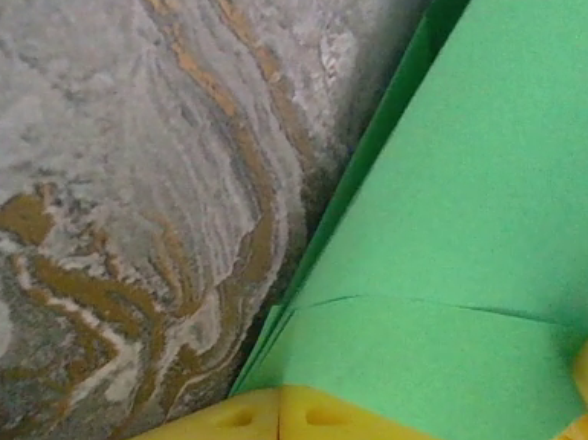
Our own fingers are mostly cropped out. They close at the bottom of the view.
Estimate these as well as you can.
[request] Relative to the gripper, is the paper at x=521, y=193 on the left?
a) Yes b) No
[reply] b
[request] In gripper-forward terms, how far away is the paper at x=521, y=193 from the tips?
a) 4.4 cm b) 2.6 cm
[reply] b
